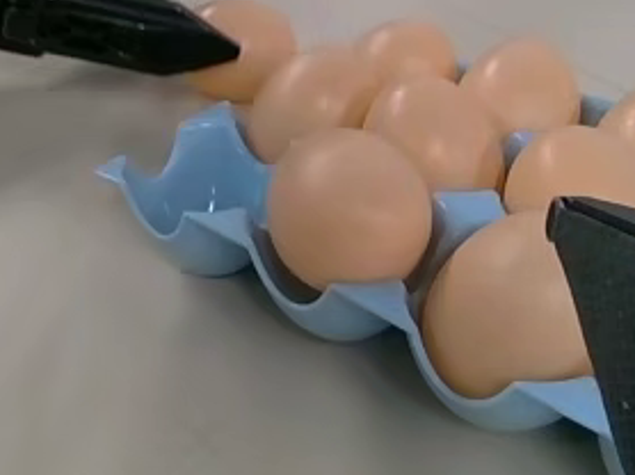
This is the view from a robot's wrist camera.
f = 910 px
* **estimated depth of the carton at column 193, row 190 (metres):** 0.277
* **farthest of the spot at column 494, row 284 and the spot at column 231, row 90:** spot at column 231, row 90
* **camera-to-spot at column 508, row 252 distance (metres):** 0.220
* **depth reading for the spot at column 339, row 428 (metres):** 0.226
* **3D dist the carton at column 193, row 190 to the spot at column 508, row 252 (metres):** 0.102
